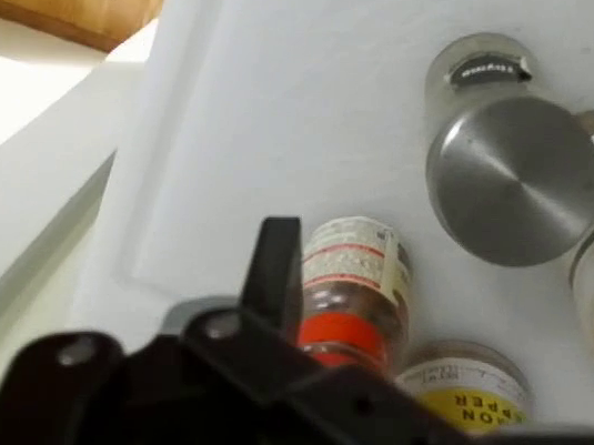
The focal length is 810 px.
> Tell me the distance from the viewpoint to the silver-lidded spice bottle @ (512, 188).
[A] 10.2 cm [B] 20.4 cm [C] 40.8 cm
B
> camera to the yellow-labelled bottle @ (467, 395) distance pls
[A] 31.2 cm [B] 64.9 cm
A
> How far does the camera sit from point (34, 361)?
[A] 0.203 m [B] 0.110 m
B
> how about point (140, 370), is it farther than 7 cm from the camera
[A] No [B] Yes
B
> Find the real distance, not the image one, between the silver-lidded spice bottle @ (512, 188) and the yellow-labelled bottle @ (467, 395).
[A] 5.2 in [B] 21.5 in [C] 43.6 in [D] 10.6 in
A
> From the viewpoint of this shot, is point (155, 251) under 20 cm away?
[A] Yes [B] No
B
